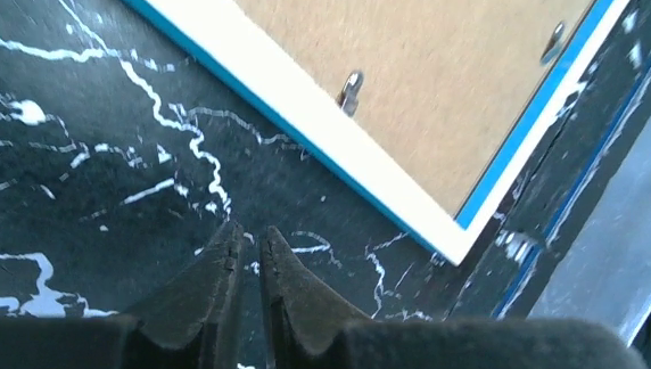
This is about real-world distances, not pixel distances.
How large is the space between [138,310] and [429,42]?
0.527 ft

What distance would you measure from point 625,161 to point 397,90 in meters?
0.328

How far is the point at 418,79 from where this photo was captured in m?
0.205

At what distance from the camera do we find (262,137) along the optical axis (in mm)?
175

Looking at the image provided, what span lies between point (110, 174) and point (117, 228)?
1.9 cm

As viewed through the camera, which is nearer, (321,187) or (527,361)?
(527,361)

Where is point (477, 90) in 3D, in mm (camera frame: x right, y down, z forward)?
(69, -43, 237)

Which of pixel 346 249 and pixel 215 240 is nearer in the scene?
pixel 215 240

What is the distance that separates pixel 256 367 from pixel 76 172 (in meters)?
0.130

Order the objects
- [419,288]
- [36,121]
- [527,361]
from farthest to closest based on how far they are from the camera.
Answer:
[419,288]
[36,121]
[527,361]

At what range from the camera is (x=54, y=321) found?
1.24 inches

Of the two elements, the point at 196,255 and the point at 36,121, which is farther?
the point at 196,255

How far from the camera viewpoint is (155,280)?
168mm

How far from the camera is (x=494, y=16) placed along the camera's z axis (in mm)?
224

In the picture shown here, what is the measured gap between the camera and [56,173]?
0.130m

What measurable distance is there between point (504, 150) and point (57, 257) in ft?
0.718

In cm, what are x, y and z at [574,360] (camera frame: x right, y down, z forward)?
(1.6, 1.1, 3.4)

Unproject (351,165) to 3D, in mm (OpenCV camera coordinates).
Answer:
(9, -7, 185)

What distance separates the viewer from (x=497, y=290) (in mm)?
373

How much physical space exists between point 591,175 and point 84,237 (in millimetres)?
376

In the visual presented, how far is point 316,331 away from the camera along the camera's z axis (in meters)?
0.072

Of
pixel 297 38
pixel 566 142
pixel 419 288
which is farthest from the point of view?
pixel 566 142

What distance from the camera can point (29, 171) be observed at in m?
0.125
